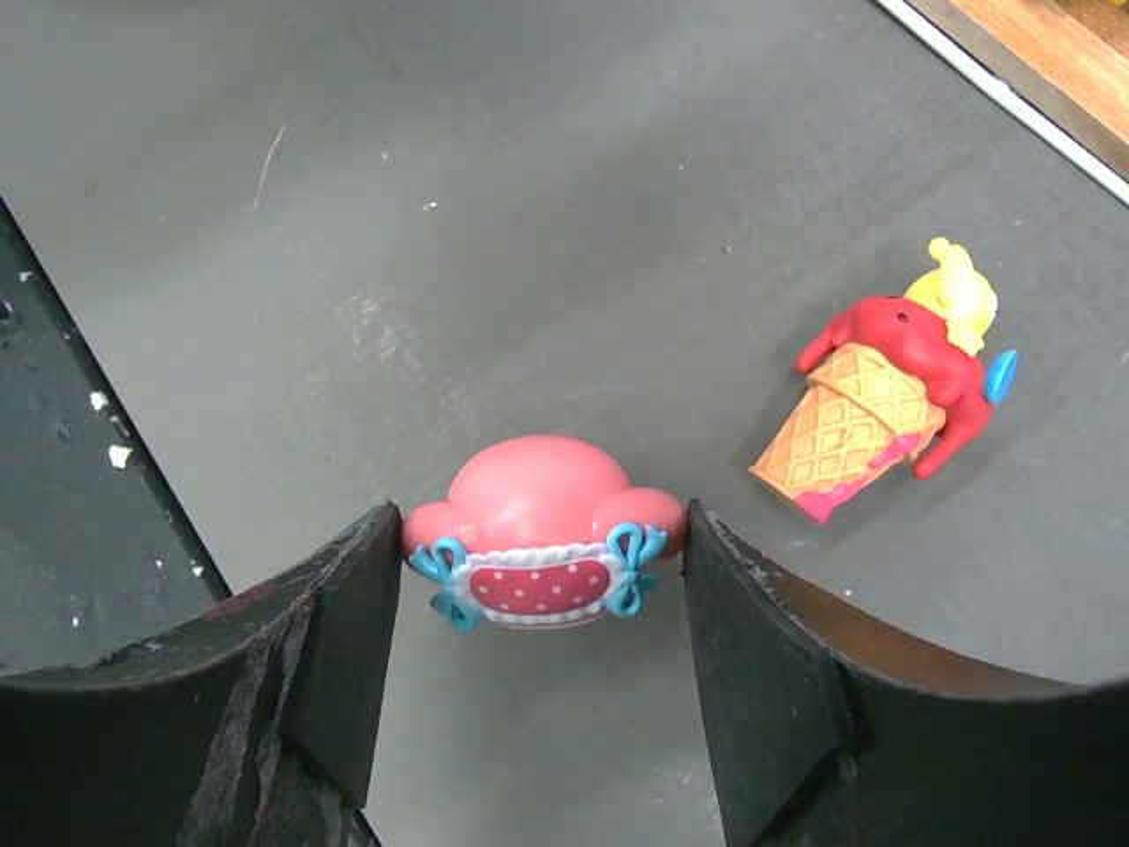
the small figurine at [542, 537] physical width: 4 centimetres.
the small figurine at [542, 537] len: 6 centimetres.
the small figurine at [542, 537] depth: 13 centimetres.
